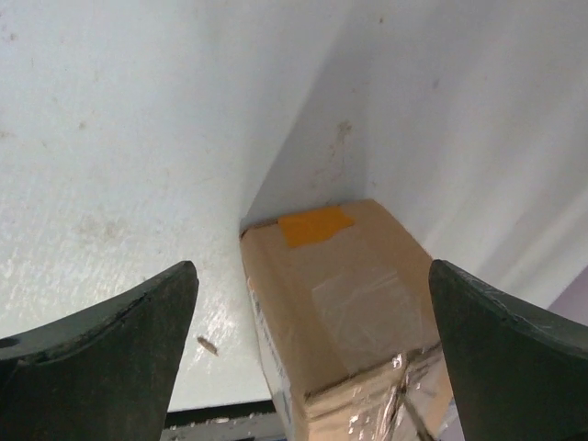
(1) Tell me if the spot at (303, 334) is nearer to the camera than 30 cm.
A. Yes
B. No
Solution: A.
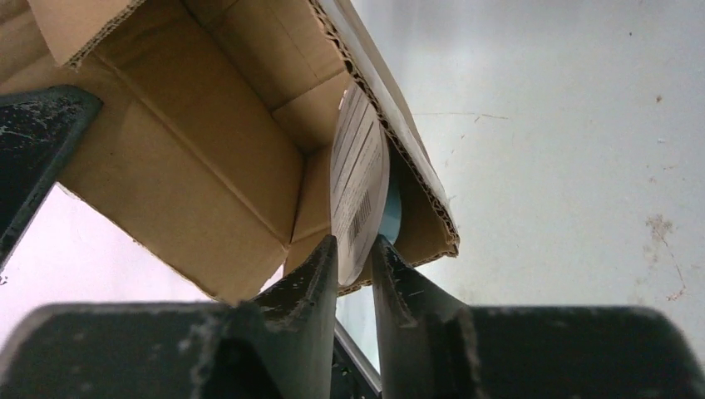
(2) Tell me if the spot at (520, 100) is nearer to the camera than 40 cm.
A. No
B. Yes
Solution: B.
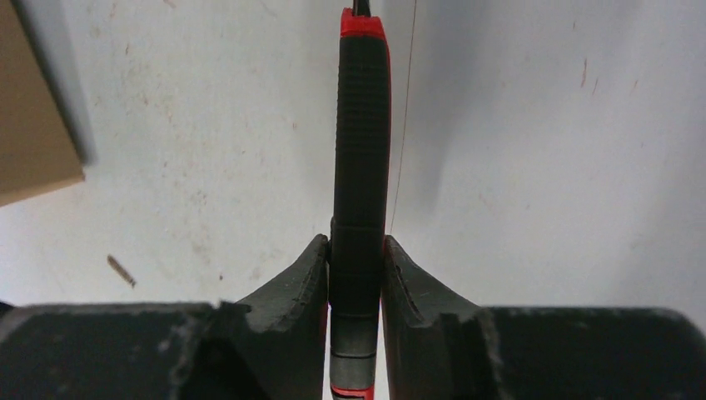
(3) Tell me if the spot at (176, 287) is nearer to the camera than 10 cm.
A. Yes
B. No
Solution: B.
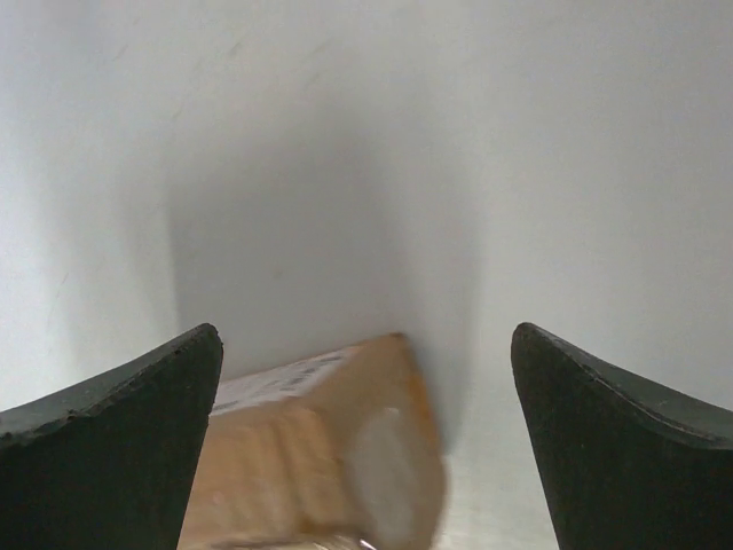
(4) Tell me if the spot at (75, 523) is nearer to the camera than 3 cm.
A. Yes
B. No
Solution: B.
